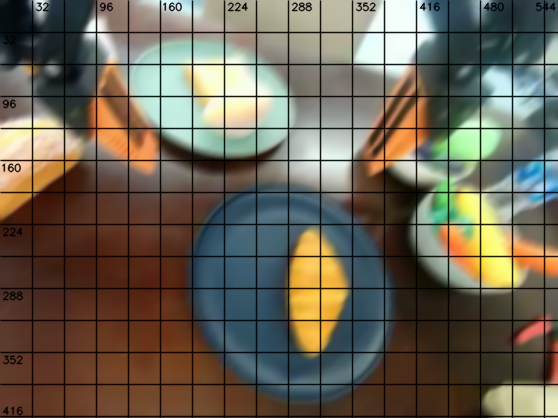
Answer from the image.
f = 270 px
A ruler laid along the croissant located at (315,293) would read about 14 centimeters.
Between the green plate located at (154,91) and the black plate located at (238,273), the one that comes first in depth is the black plate.
